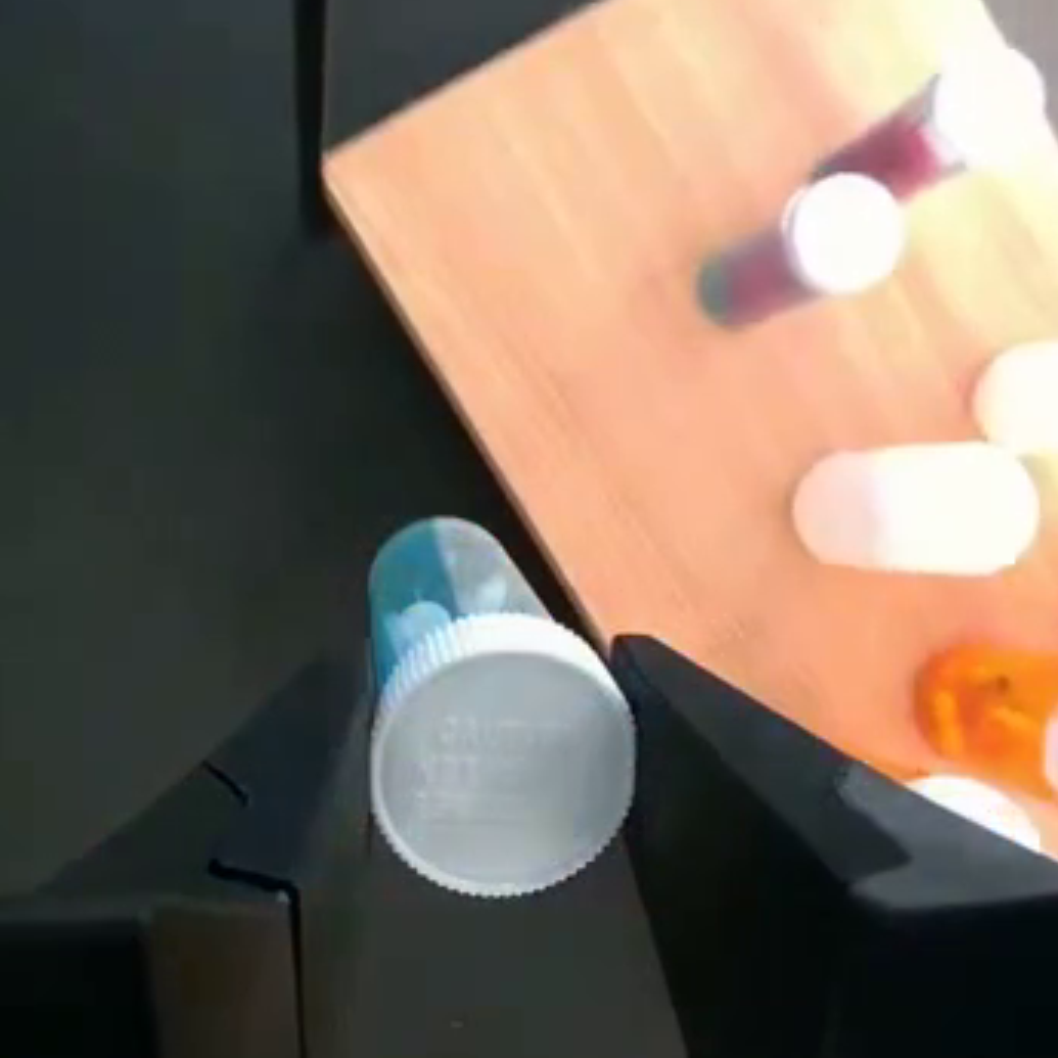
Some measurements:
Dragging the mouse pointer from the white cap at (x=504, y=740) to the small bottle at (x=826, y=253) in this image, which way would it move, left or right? Right.
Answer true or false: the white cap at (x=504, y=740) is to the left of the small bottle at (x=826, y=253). True.
